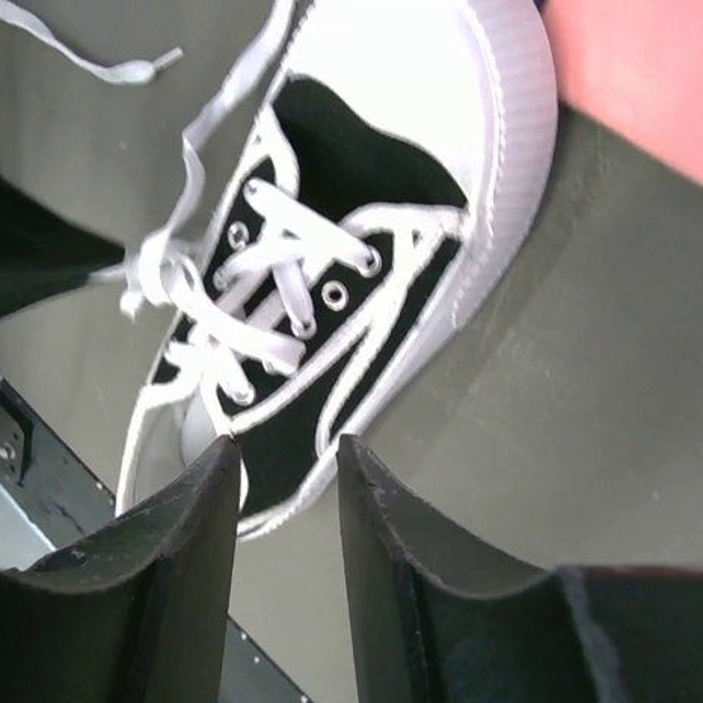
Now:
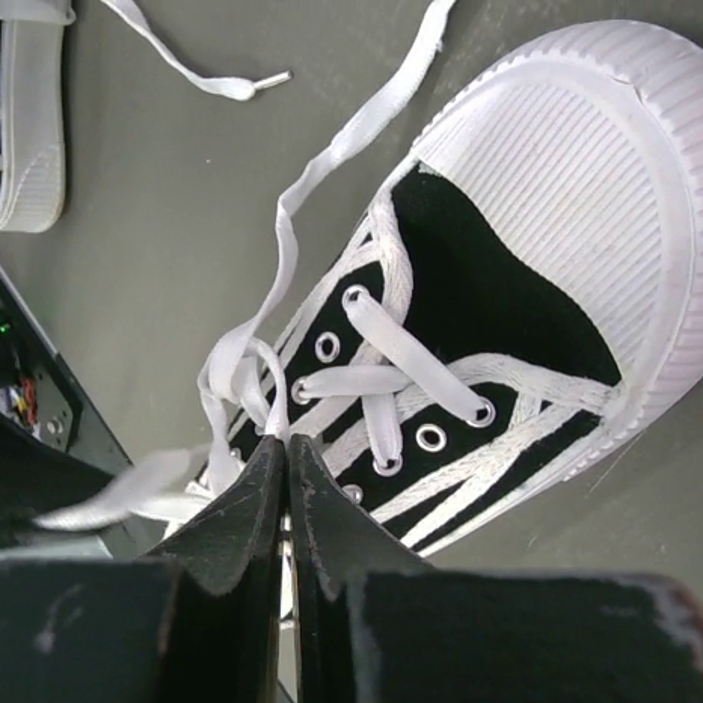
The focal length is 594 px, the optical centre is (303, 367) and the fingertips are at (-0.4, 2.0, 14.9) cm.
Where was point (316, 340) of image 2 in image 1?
[227, 231]
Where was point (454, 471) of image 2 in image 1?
[358, 319]
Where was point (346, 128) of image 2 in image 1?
[233, 76]
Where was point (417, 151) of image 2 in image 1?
[286, 65]
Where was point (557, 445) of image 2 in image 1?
[433, 274]
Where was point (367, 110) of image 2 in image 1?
[247, 57]
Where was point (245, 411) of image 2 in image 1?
[177, 307]
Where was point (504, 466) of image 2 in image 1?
[397, 306]
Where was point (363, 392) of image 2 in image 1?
[273, 264]
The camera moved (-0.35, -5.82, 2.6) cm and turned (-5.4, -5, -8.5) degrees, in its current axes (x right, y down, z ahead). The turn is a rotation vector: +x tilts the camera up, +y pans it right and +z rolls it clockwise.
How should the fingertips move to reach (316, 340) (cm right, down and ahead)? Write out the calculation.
Match in image 1: (227, 231)
Lens distortion: small
Corrected for the turn = (227, 231) rotated by (5.4, 5, 8.5) degrees = (303, 166)
Parallax in y = 166 - 340 = -174 px
Pixels from centre = 166 - 367 = -201 px
Depth = (focal length · move down - pixels from centre · move ahead) / parallax = (594 · (-5.82) - (-201) · 2.6) / (-174) = (-3457.08 - (-522.6)) / (-174) = -2934.48 / (-174) = 16.9 cm
Right of the camera = (x - centre x) · depth / focal length = (316 - 303) · 16.9 / 594 = 0.4 cm
Down from the camera = (y - centre y) · depth / focal length = (340 - 367) · 16.9 / 594 = -0.8 cm
From the fingertips = (right, down, depth) - fingertips = (0.4, -0.8, 16.9) - (-0.4, 2.0, 14.9) = (0.8, -2.8, 2.0) cm
Is that point where the fingertips would close? no
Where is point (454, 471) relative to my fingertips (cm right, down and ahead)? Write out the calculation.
Match in image 1: (358, 319)
Lens distortion: small
Corrected for the turn = (358, 319) rotated by (5.4, 5, 8.5) degrees = (423, 274)
Parallax in y = 274 - 471 = -197 px
Pixels from centre = 274 - 367 = -93 px
Depth = (focal length · move down - pixels from centre · move ahead) / parallax = (594 · (-5.82) - (-93) · 2.6) / (-197) = (-3457.08 - (-241.8)) / (-197) = -3215.28 / (-197) = 16.3 cm
Right of the camera = (x - centre x) · depth / focal length = (454 - 303) · 16.3 / 594 = 4.1 cm
Down from the camera = (y - centre y) · depth / focal length = (471 - 367) · 16.3 / 594 = 2.9 cm
From the fingertips = (right, down, depth) - fingertips = (4.1, 2.9, 16.3) - (-0.4, 2.0, 14.9) = (4.5, 0.9, 1.4) cm
Is that point where the fingertips would close? maybe
